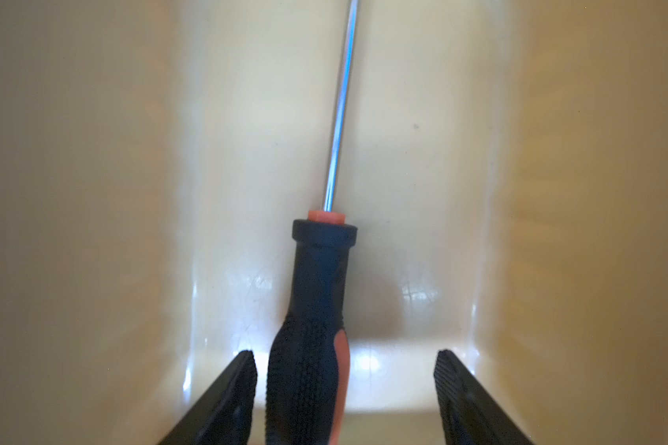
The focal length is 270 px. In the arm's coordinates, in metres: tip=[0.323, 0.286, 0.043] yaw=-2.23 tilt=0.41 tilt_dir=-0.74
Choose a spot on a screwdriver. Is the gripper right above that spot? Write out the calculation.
Screwdriver: pixel (312, 303)
Going straight down, the gripper lands at: (349, 360)
Gap right in the image ~ -0.013 m
Gap up in the image ~ 0.020 m
Image right, in the arm's axes = (cos(yaw), sin(yaw)) = (cos(-2.23), sin(-2.23)) = (-0.612, -0.790)
Image up, in the arm's axes = (-sin(yaw), cos(yaw)) = (0.790, -0.612)
Move = gap right * image right + gap up * image up = -0.013 * (-0.612, -0.790) + 0.020 * (0.790, -0.612) = (0.024, -0.002) m
Target = tip + move = (0.323, 0.286) + (0.024, -0.002) = (0.347, 0.284) m
Distance to move = sqrt(0.024**2 + (-0.002)**2) = 0.024 m
Lined up (within 0.02 m)? 0.024 >= 0.02, so no
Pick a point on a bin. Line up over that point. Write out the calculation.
Bin: pixel (555, 189)
Going straight down, the gripper lands at: (349, 360)
Gap right in the image ~ 0.075 m
Gap up in the image ~ 0.058 m
Image right, in the arm's axes = (cos(yaw), sin(yaw)) = (cos(-2.23), sin(-2.23)) = (-0.612, -0.790)
Image up, in the arm's axes = (-sin(yaw), cos(yaw)) = (0.790, -0.612)
Move = gap right * image right + gap up * image up = 0.075 * (-0.612, -0.790) + 0.058 * (0.790, -0.612) = (0.000, -0.095) m
Target = tip + move = (0.323, 0.286) + (0.000, -0.095) = (0.323, 0.191) m
Distance to move = sqrt(0.000**2 + (-0.095)**2) = 0.095 m
Lined up to begin with (within 0.02 m)? 0.095 >= 0.02, so no
